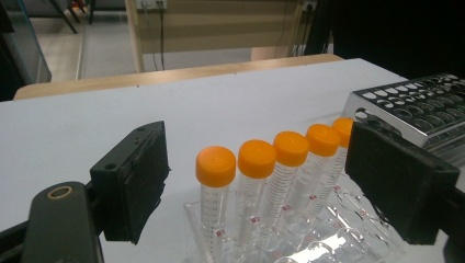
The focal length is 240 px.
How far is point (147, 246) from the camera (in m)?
0.201
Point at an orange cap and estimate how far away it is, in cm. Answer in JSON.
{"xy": [215, 161], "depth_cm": 11.9}
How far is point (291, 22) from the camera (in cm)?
174.6
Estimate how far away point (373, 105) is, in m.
0.287
